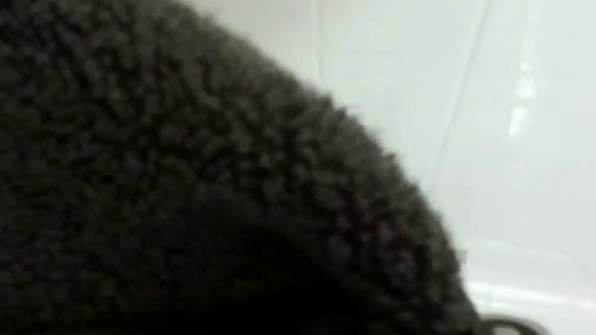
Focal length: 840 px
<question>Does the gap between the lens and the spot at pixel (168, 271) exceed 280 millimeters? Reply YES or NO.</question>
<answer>NO</answer>
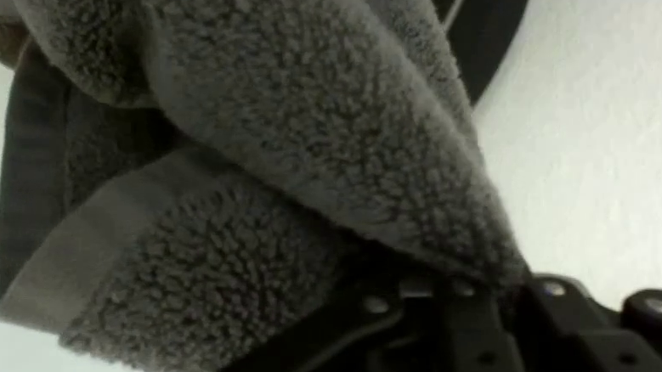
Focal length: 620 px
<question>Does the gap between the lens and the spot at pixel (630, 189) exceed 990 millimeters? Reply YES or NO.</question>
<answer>NO</answer>
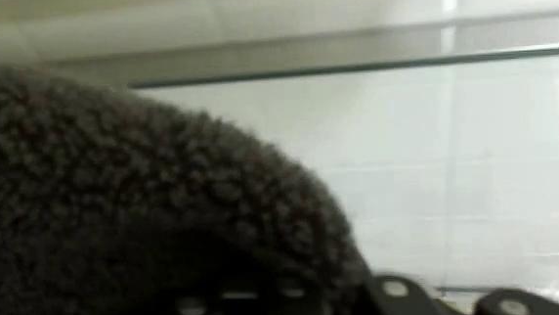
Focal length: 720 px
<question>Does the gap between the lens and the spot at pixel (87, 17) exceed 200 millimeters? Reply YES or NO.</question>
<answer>YES</answer>
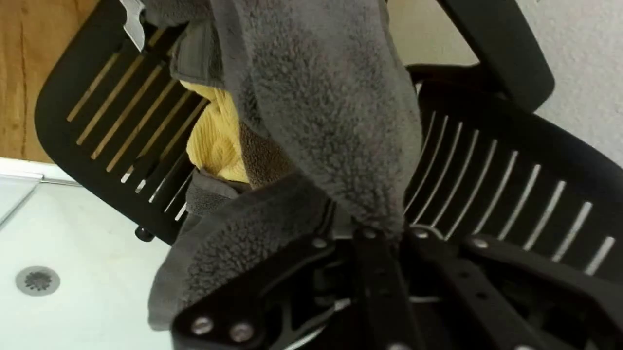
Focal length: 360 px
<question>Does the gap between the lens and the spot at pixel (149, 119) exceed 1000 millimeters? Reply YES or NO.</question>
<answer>NO</answer>
